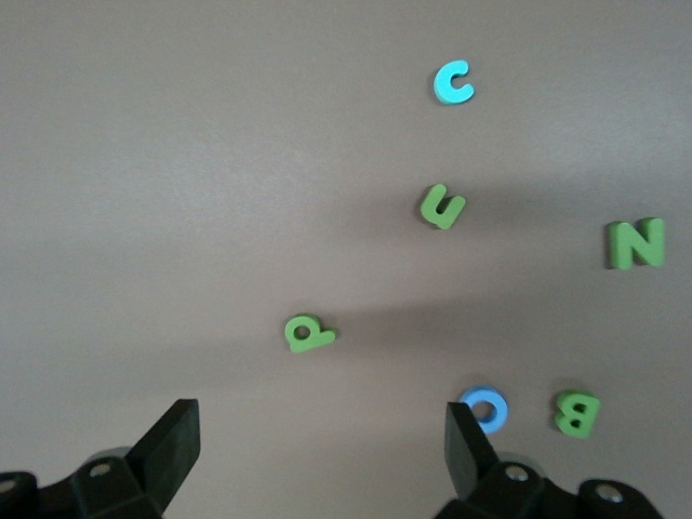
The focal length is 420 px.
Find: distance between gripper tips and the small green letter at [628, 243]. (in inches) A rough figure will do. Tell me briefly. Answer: roughly 9 inches
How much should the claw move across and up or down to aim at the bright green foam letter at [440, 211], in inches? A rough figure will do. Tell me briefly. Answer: Translate 3 inches to the right and 3 inches up.
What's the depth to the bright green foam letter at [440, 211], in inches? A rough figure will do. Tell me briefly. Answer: Roughly 11 inches from the viewpoint.
